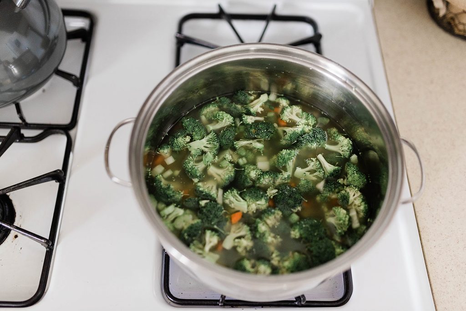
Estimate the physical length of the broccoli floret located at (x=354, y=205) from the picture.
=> 46 mm
